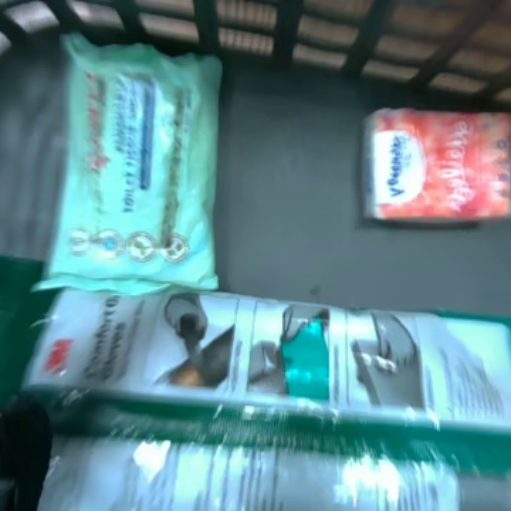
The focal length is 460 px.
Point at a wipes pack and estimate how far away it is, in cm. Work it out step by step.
Location: (134, 246)
Opposite edges: (126, 293), (152, 49)
Span in the image = sqrt((152 - 126)**2 + (293 - 49)**2) = 245 px
Actual span ~ 11.7 cm
Depth = focal length * actual span / span in the image = 460 * 11.7 / 245 = 22.0 cm
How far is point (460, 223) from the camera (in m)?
0.260
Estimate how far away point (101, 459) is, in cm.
18.7
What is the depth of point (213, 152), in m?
0.230
